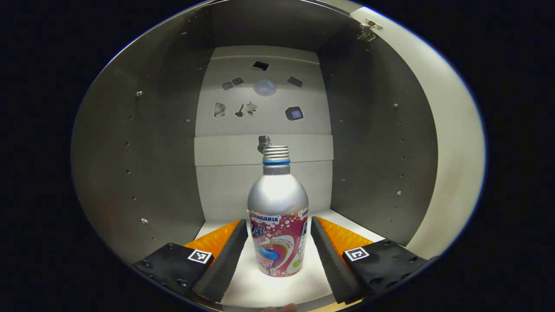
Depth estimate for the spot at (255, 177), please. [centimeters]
~32.0 cm
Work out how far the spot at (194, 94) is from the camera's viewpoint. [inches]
~10.1 in
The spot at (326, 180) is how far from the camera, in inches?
~14.4 in
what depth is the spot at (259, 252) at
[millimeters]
~119 mm
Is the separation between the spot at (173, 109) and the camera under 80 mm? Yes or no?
no
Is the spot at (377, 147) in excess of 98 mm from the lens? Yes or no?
yes
